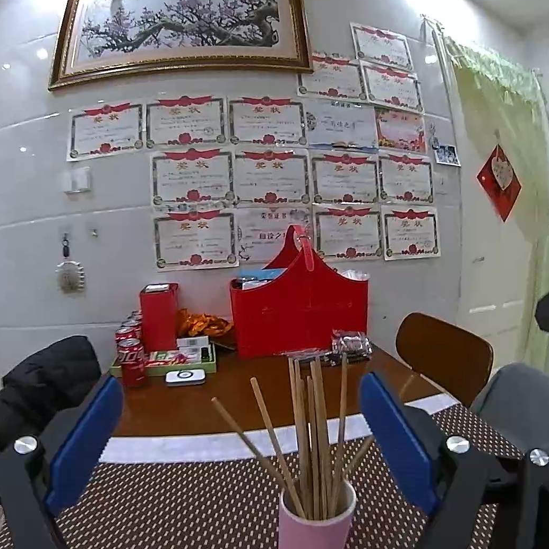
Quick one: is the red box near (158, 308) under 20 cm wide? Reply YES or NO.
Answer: YES
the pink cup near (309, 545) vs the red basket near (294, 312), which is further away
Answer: The red basket
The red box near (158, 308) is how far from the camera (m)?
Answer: 0.954 m
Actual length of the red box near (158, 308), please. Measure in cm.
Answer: 18.0 cm
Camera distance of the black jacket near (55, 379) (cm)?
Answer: 68.8 cm
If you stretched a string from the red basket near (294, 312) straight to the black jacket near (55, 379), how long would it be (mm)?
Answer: 674 mm
